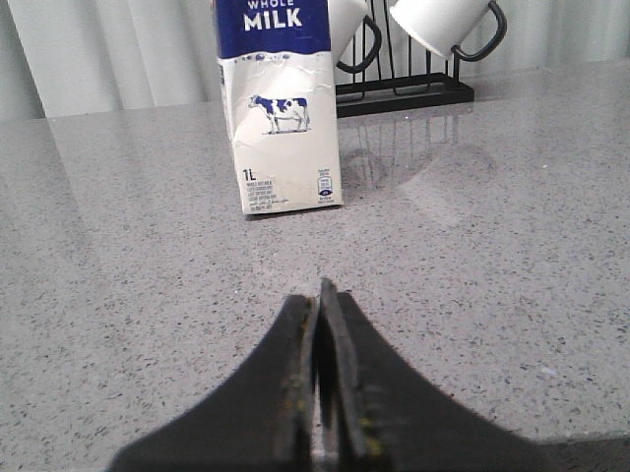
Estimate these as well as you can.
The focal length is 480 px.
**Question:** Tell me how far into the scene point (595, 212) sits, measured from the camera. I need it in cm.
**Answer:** Approx. 31.5 cm

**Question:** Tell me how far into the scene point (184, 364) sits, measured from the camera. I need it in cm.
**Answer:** Approx. 22.3 cm

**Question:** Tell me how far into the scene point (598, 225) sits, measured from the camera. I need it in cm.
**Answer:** Approx. 29.9 cm

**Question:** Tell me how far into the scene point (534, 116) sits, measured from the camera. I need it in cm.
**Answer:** Approx. 51.3 cm

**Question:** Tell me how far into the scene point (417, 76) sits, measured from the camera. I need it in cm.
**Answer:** Approx. 67.8 cm

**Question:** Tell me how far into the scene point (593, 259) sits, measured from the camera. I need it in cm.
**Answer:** Approx. 26.7 cm

